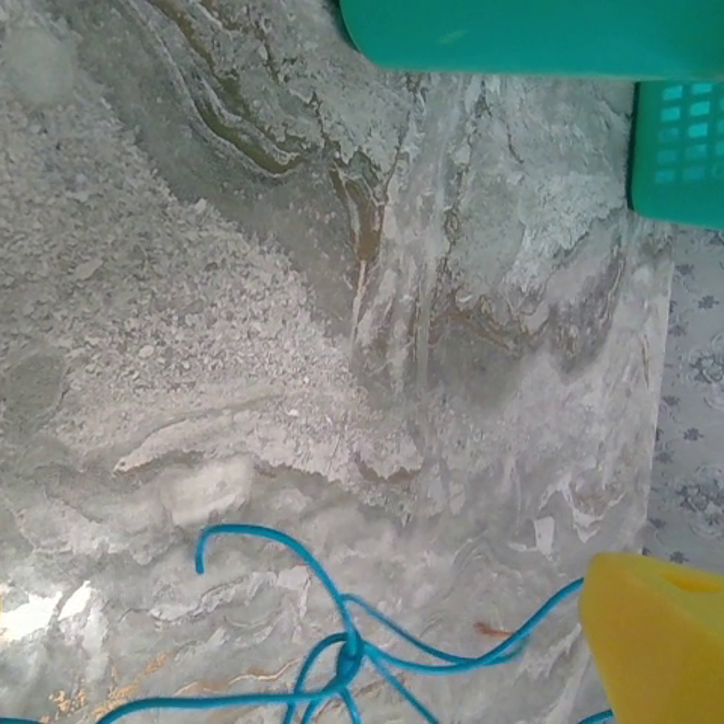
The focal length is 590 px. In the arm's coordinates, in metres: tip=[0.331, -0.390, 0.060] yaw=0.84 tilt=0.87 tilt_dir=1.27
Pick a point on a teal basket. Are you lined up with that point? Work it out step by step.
Teal basket: at (694, 127)
Where the gripper would land if lowered straight down: (132, 515)
Error right in the image: about 0.309 m
Error up in the image: about 0.130 m
Image right, in the arm's axes = (cos(yaw), sin(yaw)) = (cos(0.84), sin(0.84)) = (0.667, 0.745)
Image up, in the arm's axes = (-sin(yaw), cos(yaw)) = (-0.745, 0.667)
Move = error right * image right + error up * image up = 0.309 * (0.667, 0.745) + 0.130 * (-0.745, 0.667) = (0.109, 0.317) m
Target = tip + move = (0.331, -0.390) + (0.109, 0.317) = (0.440, -0.073) m
Length of the move = sqrt(0.109^2 + 0.317^2) = 0.335 m
Lined up (within 0.02 m)? 0.335 >= 0.02, so no
